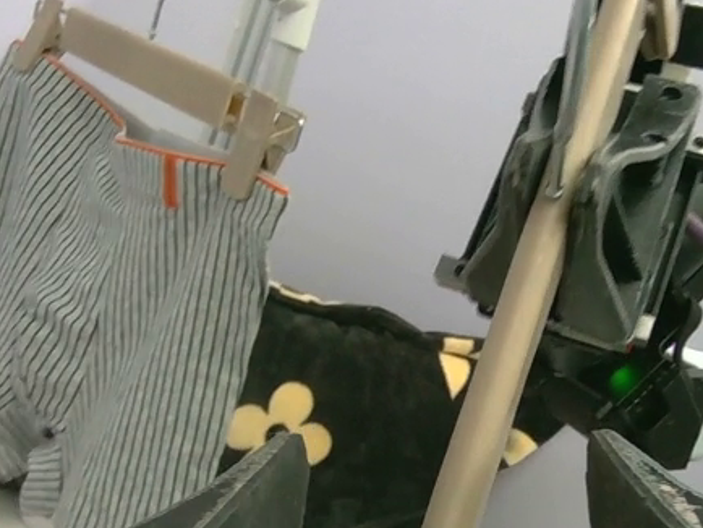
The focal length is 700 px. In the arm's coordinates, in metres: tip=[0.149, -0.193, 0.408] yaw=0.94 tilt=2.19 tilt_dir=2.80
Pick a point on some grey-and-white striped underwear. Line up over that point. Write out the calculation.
Grey-and-white striped underwear: at (83, 284)
Spot straight below the gripper: (437, 466)
Error right in the picture: about -0.215 m
Error up in the picture: about 0.290 m
Picture right, in the arm's axes = (cos(yaw), sin(yaw)) = (cos(0.94), sin(0.94)) = (0.590, 0.808)
Picture up, in the arm's axes = (-sin(yaw), cos(yaw)) = (-0.808, 0.590)
Move = error right * picture right + error up * picture up = -0.215 * (0.590, 0.808) + 0.290 * (-0.808, 0.590) = (-0.361, -0.003) m
Goal = tip + move = (0.149, -0.193) + (-0.361, -0.003) = (-0.212, -0.196) m
Distance to move = sqrt((-0.361)^2 + (-0.003)^2) = 0.361 m
Lined up before moving (within 0.02 m)? 0.361 >= 0.02, so no
